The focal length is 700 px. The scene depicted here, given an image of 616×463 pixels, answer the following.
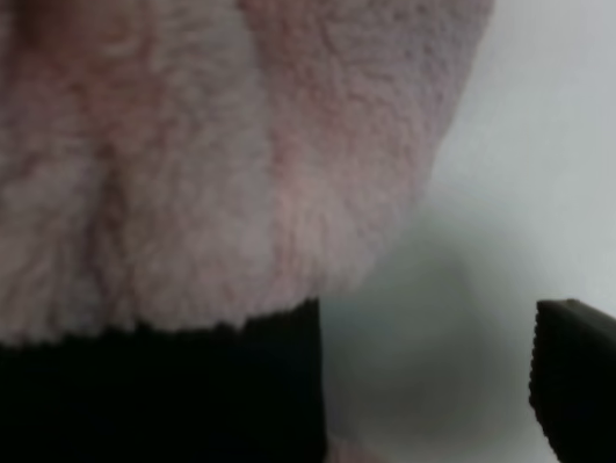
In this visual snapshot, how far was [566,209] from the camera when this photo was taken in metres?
0.113

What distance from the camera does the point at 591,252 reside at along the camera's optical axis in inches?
4.41

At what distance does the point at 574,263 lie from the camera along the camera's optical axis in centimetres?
11.2

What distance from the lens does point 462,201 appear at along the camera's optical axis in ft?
0.381

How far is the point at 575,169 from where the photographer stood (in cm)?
11.3

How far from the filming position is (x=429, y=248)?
0.384 feet

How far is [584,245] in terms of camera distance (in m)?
0.112

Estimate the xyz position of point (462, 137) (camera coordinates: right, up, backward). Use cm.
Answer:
(2.5, 1.5, -11.6)

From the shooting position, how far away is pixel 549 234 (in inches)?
4.47

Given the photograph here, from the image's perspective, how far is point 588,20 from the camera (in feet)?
0.371

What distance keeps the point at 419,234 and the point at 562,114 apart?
2.9 centimetres

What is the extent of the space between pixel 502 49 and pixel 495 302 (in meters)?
0.041

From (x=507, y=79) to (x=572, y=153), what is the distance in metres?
0.016

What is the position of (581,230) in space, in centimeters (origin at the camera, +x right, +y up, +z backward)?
(4.3, 0.0, -11.2)

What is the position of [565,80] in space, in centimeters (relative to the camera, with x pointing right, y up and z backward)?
(4.1, 2.4, -11.3)

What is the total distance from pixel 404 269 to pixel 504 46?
39 mm
